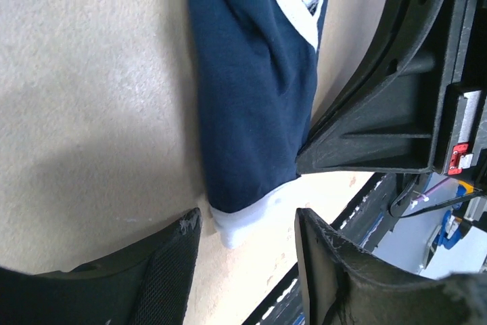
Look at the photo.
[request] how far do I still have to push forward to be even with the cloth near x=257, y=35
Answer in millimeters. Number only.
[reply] 42
